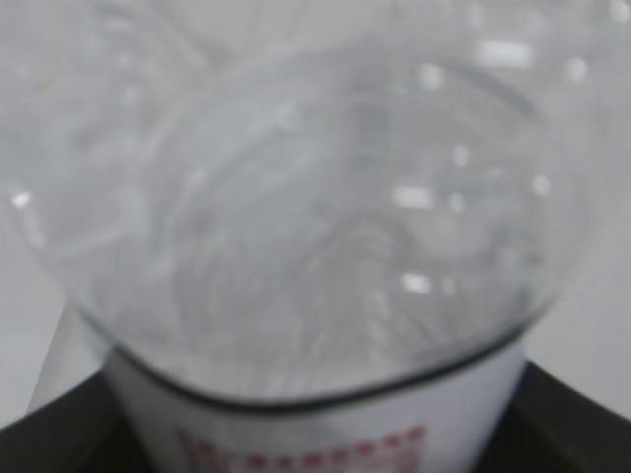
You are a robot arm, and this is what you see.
I want to know how far the spot at (523, 417) is from the camera. Answer in mm.
About 71mm.
I want to know how far the spot at (574, 450) is from the camera. Answer in mm.
About 62mm.
I want to know how far the spot at (587, 279) is from the camera. Answer in mm.
About 293mm.
